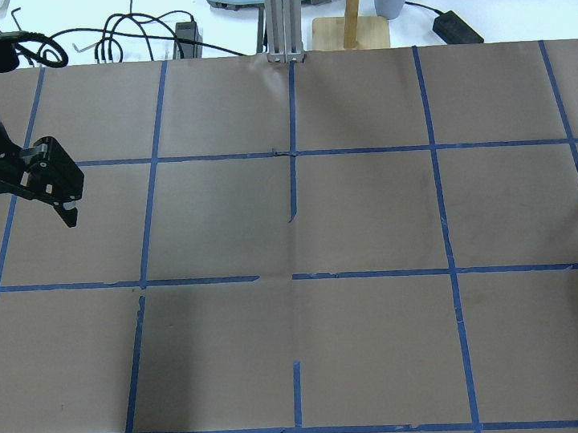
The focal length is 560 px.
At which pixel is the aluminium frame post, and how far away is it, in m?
(282, 16), 0.973 m
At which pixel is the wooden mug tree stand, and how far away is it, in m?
(352, 30), 1.141 m
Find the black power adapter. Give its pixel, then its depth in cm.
(453, 30), 115.6 cm
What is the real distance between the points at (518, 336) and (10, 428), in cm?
75.0
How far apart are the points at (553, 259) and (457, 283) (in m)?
0.156
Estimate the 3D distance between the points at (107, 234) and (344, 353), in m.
0.442
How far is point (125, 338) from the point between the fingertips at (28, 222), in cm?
33.0
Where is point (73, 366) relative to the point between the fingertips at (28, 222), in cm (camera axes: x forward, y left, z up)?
27.5, 5.7, -18.5
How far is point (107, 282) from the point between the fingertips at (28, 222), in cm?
34.3
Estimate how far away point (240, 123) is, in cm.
101.7
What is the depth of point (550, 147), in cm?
95.4
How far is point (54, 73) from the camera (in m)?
1.090
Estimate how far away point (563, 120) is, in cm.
98.0
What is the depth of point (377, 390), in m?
0.801
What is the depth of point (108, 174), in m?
0.989
